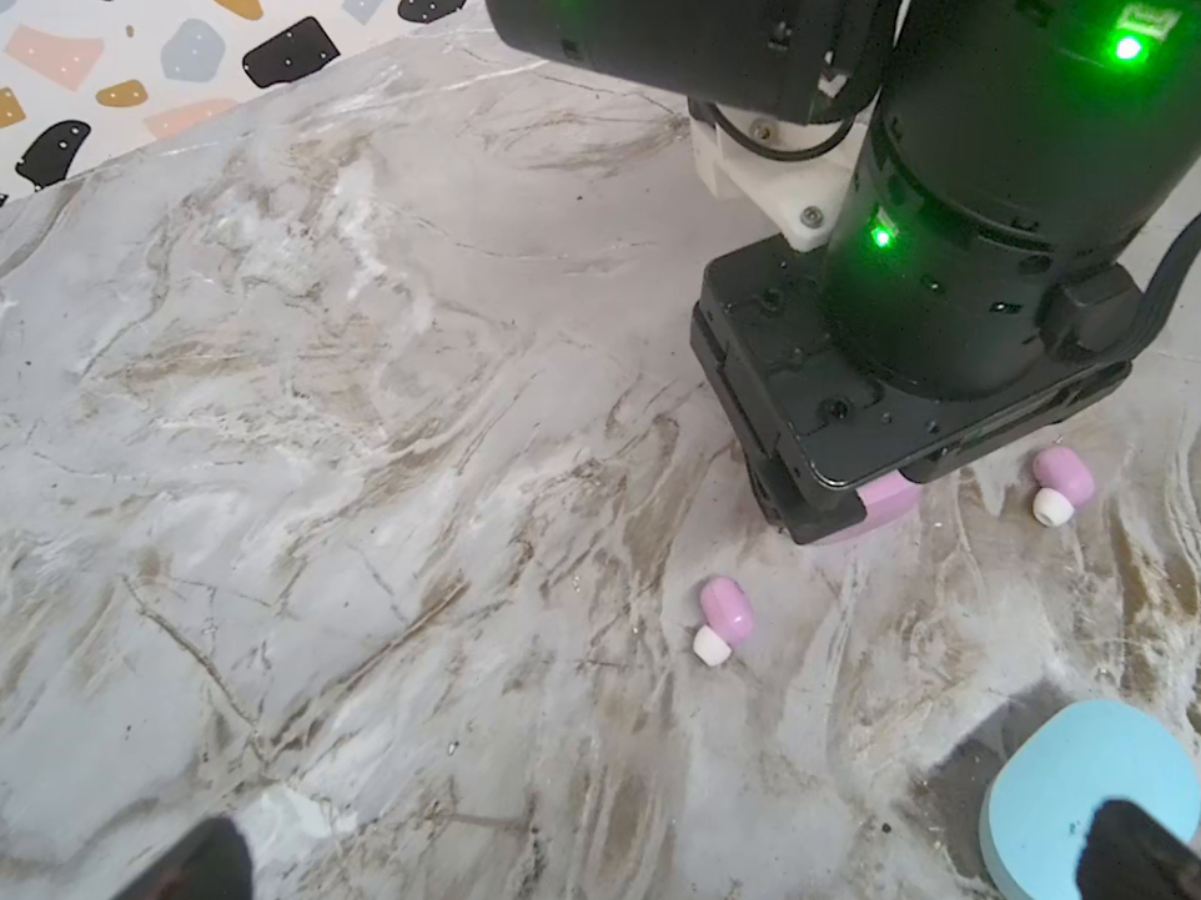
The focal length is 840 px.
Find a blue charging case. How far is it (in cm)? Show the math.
Location: (1075, 768)
Endpoints: (996, 885), (1171, 735)
Size in pixels = √((1171 - 996)² + (885 - 735)²) = 230 px
Physical size ≈ 6.2 cm
Depth = focal length · physical size / size in pixels = 840 · 6.2 / 230 = 22.6 cm
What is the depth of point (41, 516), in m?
0.347
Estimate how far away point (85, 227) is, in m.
0.464
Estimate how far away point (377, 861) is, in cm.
25.4
